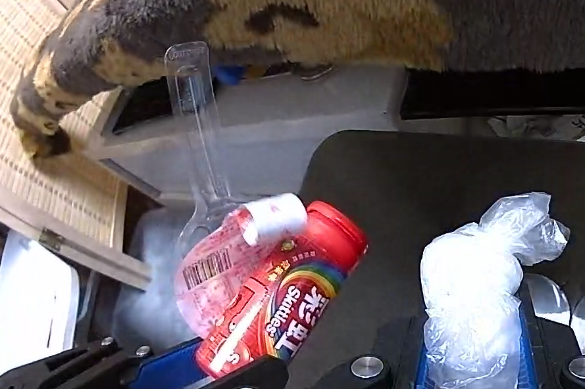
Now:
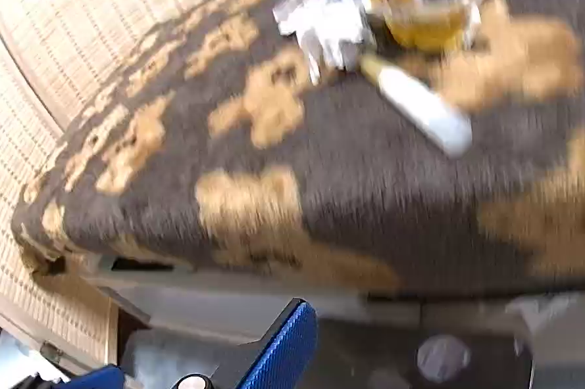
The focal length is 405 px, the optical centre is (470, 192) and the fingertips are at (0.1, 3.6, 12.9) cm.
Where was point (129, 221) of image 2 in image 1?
[112, 18]
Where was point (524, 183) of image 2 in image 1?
out of view
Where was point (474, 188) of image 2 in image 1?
out of view
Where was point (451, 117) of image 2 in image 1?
out of view
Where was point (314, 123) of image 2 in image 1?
out of view
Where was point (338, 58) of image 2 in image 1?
out of view
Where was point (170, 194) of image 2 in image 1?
out of view
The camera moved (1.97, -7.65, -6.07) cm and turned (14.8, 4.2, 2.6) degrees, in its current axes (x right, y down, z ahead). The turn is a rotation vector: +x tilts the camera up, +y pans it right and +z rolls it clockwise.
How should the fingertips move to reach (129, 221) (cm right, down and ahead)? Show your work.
Same point in image 1: (112, 18)
Lens distortion: too large to triangulate
Estimated depth ≈ 21.8 cm
Right of the camera ≈ -25.1 cm
Down from the camera ≈ 2.1 cm
Offset = (right, down, depth) - fingertips = (-25.1, 2.1, 21.8) - (0.1, 3.6, 12.9) = (-25.2, -1.5, 8.9) cm
Between the fingers? no
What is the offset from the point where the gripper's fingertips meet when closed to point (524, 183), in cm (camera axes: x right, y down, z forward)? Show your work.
Same point in image 1: out of view, so can't triangulate
Estimated depth ≈ 16.6 cm
Right of the camera = (x - centre x) * depth / focal length = (524 - 470) * 16.6 / 405 = 2.2 cm
Down from the camera = (y - centre y) * depth / focal length = (183 - 192) * 16.6 / 405 = -0.4 cm
Offset = (right, down, depth) - fingertips = (2.2, -0.4, 16.6) - (0.1, 3.6, 12.9) = (2.1, -4.0, 3.7) cm
Between the fingers? no
